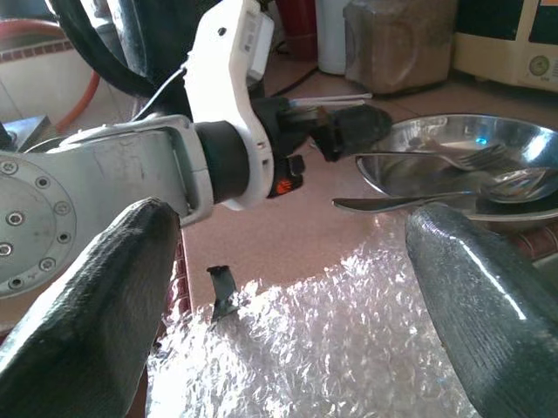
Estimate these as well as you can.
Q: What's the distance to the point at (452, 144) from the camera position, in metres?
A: About 0.310 metres from the camera.
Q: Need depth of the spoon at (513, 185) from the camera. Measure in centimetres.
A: The camera is 24.8 centimetres from the spoon at (513, 185).
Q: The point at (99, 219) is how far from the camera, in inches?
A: Estimated at 5.6 inches.
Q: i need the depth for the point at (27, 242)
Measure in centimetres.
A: The depth is 12.7 centimetres.
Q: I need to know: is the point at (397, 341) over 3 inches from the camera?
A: Yes.
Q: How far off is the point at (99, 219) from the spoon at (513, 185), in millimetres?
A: About 264 millimetres apart.
